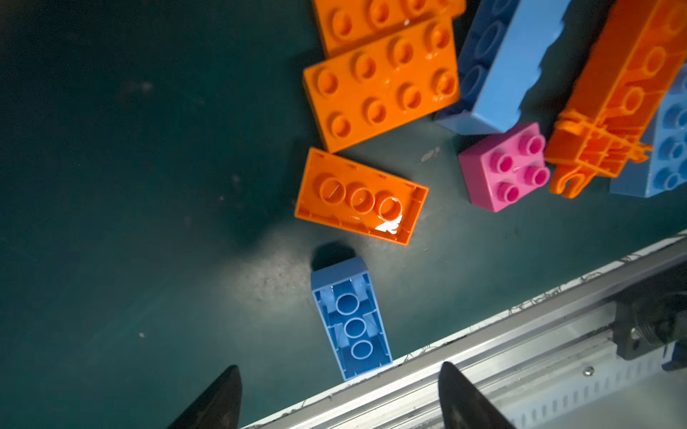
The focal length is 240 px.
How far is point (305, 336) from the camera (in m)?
0.16
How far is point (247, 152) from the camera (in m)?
0.12
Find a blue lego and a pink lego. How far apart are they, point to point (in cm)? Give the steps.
Blue lego: at (516, 29), depth: about 9.6 cm
Pink lego: at (502, 164), depth: about 12.5 cm
Difference in the image plane: about 4.5 cm
Depth difference = 12.5 - 9.6 = 2.9 cm
Straight-line distance = sqrt(difference in the image plane^2 + depth difference^2) = sqrt(4.5^2 + 2.9^2) = 5.4 cm
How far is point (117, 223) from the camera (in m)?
0.12
